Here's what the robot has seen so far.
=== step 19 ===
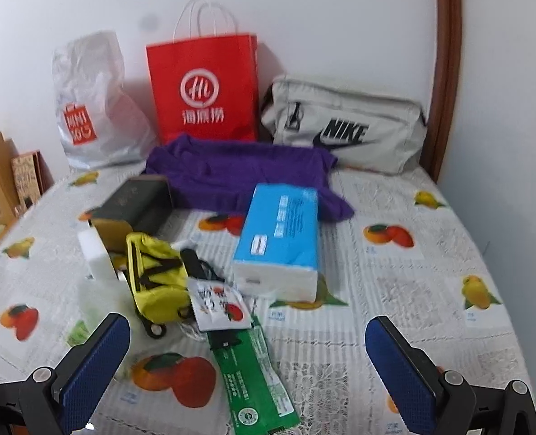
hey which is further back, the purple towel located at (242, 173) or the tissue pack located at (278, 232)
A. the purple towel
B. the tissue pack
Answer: A
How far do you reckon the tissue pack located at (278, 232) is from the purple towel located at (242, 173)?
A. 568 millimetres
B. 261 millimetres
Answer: B
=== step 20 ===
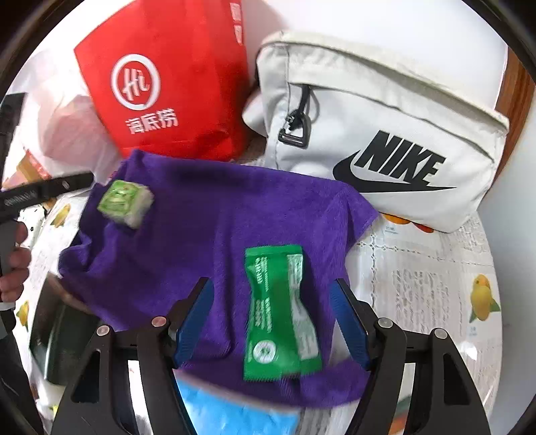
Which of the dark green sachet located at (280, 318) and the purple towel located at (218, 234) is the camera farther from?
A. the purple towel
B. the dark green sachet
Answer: A
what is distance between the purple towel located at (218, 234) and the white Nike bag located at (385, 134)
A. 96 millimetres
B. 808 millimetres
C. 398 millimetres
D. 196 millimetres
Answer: D
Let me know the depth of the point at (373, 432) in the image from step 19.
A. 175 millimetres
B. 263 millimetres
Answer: A
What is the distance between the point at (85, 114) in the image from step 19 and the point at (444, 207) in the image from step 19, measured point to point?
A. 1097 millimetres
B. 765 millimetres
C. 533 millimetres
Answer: B
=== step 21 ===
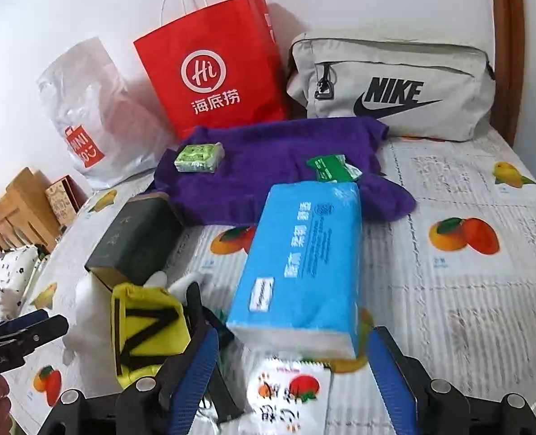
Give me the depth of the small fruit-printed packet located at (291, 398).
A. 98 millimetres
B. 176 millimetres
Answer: B
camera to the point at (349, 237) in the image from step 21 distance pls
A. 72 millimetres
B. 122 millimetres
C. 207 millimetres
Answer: C
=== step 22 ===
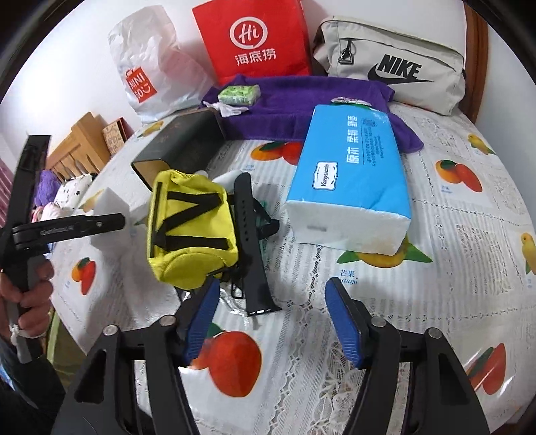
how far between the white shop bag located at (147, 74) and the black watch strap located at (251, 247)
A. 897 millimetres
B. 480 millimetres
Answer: B
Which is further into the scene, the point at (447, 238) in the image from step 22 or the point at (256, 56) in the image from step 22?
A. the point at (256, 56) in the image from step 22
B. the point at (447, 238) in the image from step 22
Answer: A
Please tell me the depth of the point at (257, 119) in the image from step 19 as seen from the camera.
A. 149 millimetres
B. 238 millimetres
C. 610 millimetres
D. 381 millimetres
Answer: C
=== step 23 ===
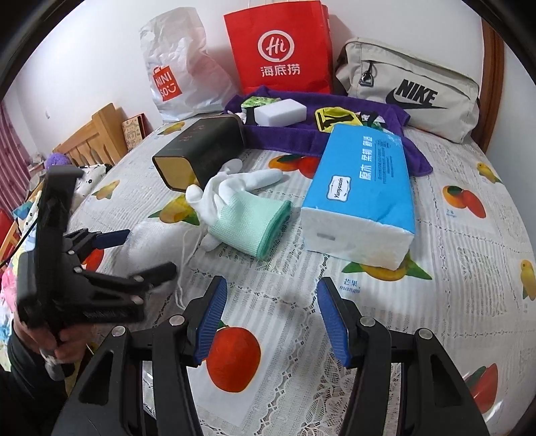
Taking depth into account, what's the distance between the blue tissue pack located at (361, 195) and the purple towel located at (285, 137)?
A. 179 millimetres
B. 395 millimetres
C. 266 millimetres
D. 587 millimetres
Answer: A
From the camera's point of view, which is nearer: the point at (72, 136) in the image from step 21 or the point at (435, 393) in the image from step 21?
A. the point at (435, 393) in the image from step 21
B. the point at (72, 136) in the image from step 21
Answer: A
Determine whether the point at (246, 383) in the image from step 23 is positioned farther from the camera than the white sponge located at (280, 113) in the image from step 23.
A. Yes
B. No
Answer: B
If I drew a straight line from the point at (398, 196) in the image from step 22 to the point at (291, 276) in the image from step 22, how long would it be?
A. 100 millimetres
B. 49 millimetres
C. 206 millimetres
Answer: A
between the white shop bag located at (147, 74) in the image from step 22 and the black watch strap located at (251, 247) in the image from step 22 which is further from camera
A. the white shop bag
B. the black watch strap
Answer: A
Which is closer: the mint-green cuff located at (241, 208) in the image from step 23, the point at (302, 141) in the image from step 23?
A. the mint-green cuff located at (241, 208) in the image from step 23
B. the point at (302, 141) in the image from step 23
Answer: A
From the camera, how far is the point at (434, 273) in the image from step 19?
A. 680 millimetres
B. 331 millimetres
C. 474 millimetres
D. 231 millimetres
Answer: B
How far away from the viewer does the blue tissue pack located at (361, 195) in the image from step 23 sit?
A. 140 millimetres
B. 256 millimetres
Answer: A
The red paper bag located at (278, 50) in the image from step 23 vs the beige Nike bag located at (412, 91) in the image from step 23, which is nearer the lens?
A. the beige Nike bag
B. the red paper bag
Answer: A
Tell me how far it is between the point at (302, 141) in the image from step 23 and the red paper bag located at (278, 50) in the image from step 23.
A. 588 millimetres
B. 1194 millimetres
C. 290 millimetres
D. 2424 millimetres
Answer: C
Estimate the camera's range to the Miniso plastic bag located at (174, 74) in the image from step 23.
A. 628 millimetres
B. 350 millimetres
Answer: B
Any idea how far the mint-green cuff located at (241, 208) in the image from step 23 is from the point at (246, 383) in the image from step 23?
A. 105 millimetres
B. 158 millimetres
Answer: B
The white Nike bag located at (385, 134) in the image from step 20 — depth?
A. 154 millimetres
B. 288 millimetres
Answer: A
